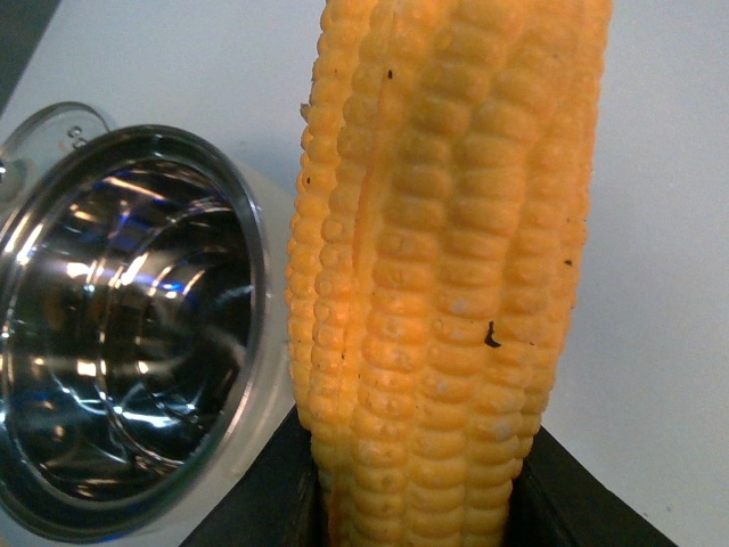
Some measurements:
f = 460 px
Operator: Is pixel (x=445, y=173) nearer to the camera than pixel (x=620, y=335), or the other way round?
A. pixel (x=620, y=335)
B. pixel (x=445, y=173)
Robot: B
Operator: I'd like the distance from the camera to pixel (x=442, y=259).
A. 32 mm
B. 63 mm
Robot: B
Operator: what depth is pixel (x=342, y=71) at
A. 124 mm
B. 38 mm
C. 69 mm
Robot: C
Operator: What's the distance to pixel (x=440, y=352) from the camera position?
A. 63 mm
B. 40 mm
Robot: A
